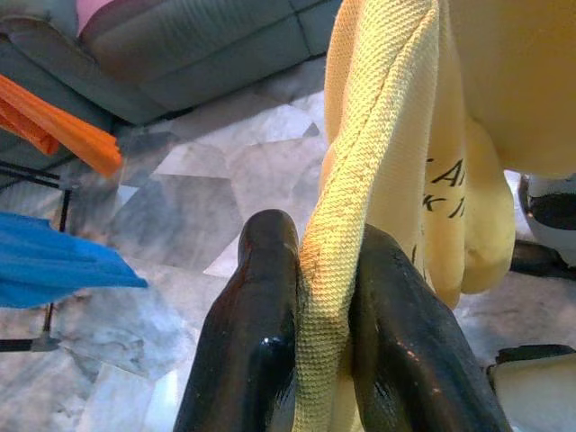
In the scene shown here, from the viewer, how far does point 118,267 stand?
88.8cm

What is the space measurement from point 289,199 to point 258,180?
0.12 metres

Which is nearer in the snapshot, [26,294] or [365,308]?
[365,308]

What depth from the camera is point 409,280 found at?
0.207 feet

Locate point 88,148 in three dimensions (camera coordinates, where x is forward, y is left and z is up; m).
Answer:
(0.873, 0.486, 0.164)

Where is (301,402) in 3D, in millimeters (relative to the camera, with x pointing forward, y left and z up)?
(69, -2, -35)

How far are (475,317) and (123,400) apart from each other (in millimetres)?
889

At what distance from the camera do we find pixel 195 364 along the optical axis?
58 mm

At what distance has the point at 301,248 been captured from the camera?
7.1cm

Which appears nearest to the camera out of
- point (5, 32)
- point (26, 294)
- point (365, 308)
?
point (365, 308)

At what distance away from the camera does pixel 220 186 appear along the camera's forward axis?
110.5 cm

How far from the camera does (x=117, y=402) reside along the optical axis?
959mm

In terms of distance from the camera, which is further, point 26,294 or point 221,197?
point 221,197

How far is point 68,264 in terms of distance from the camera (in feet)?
2.60

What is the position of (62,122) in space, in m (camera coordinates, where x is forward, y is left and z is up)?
(0.820, 0.516, 0.212)

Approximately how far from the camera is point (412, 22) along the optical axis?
0.07 m

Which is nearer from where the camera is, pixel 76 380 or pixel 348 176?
pixel 348 176

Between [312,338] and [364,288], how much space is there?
0.01 meters

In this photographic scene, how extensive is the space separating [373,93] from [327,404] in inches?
2.43

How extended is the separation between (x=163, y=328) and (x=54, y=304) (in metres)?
0.46

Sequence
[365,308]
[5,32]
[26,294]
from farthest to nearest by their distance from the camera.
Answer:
[5,32] > [26,294] > [365,308]

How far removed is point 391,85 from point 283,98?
1.12 m

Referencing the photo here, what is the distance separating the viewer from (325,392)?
0.07 meters
